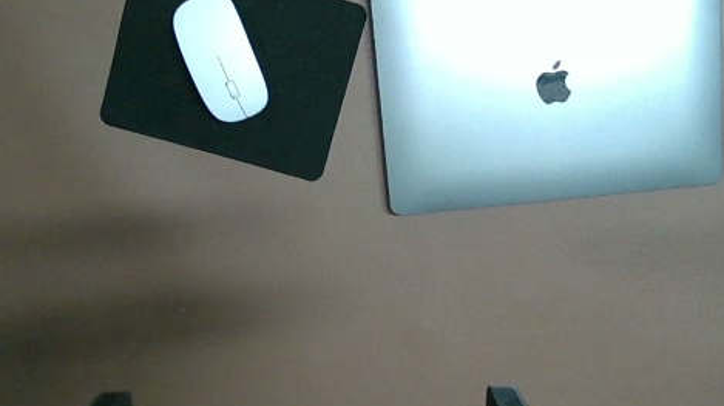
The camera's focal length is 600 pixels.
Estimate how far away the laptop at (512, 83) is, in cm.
53.0
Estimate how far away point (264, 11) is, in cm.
52.3
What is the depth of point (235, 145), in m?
0.541
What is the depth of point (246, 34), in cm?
52.6
